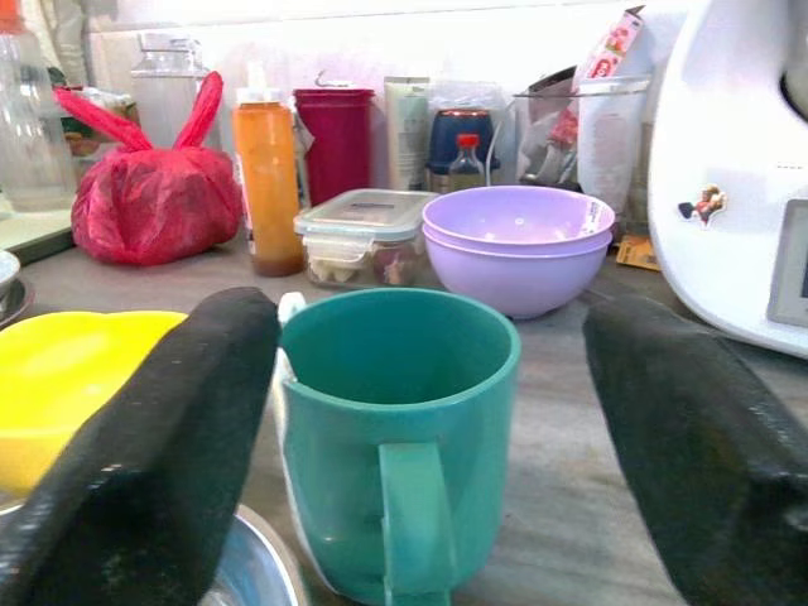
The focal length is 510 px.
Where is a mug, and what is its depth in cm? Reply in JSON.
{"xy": [398, 417], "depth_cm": 13.5}
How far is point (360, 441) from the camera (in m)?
0.138
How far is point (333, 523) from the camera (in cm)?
15.1
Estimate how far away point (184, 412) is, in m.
0.060
